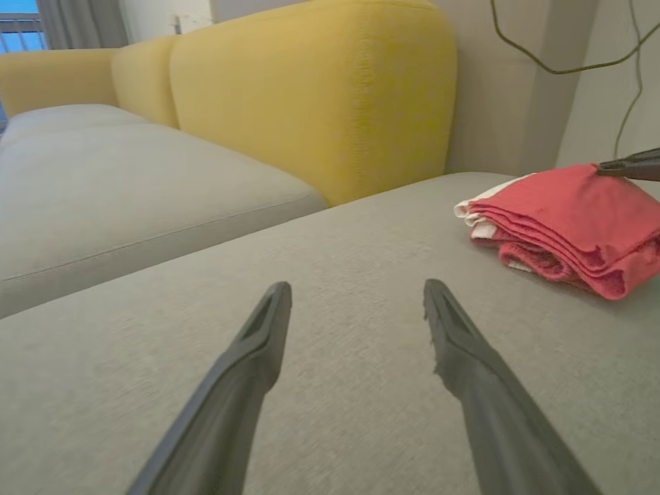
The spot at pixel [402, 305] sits 26 cm from the camera.
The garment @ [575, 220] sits 29 cm from the camera.
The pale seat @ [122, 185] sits 61 cm from the camera.
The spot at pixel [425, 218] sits 42 cm from the camera.
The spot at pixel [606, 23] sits 66 cm from the camera.
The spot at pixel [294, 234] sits 39 cm from the camera.
